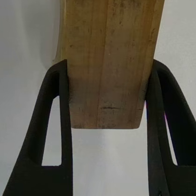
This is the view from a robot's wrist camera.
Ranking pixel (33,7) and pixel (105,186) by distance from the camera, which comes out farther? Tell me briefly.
The farther one is pixel (105,186).
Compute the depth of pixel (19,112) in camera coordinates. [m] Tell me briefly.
Pixel (19,112) sits about 0.192 m away.
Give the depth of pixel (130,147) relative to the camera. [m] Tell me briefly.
Somewhere near 0.228 m.
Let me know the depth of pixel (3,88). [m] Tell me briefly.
Looks like 0.183 m.
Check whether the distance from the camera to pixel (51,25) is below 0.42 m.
yes
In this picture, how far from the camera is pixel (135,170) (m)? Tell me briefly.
It's roughly 0.238 m from the lens.
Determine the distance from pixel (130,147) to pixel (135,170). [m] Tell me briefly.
About 0.022 m, straight-line.
